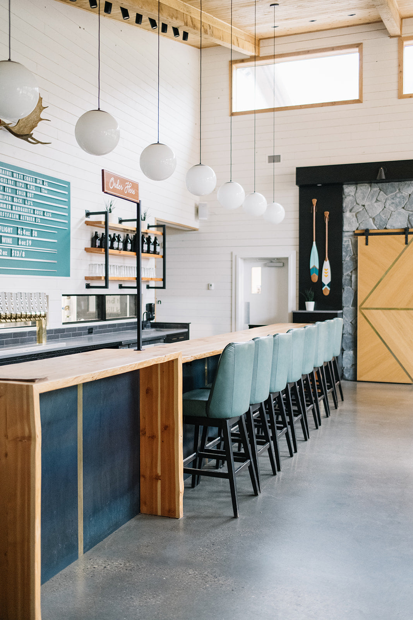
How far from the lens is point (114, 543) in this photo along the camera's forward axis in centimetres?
281

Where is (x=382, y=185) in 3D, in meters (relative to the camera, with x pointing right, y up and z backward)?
(2.63, 1.86, -8.18)

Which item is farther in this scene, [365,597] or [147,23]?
[147,23]

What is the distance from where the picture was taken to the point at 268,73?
890 centimetres

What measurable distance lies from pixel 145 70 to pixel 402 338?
5.32 meters

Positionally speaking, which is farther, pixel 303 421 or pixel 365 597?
pixel 303 421

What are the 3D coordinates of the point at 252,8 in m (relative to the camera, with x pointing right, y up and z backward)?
(0.64, 4.17, -7.58)

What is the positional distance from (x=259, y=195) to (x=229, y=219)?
3353 mm

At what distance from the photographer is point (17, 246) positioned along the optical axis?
16.6 ft

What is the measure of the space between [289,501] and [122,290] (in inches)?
167

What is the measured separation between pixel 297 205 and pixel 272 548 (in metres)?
6.71

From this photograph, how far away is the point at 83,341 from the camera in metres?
5.50

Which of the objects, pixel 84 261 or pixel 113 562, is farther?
pixel 84 261

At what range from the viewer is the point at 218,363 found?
3162mm

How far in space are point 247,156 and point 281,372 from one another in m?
5.71

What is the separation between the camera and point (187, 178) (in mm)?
4723

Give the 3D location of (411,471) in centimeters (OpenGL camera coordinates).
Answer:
(149, -117, -397)

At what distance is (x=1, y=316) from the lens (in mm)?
4617

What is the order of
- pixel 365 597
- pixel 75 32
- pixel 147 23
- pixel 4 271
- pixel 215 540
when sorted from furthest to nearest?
pixel 147 23
pixel 75 32
pixel 4 271
pixel 215 540
pixel 365 597

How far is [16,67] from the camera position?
2787mm

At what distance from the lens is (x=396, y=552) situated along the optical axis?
8.88 ft

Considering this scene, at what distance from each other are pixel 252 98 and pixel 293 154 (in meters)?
1.21

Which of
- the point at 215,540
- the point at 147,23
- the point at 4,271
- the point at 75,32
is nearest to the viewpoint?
the point at 215,540
